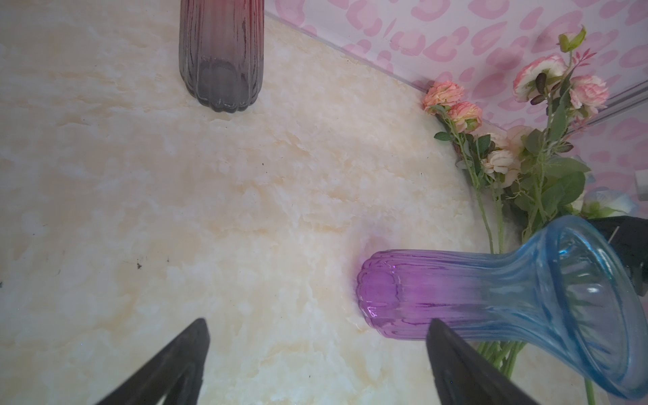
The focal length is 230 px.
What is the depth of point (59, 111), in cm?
24.5
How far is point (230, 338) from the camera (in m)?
0.245
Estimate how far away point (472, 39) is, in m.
0.461
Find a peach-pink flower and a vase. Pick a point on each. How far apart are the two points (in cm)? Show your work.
Peach-pink flower: at (464, 113), depth ≈ 47.2 cm
Vase: at (221, 26), depth ≈ 22.7 cm
Offset in the image plane ≈ 40.5 cm
Depth offset = 47.2 - 22.7 = 24.5 cm
Distance = √(offset in the image plane² + depth offset²) = √(40.5² + 24.5²) = 47.3 cm
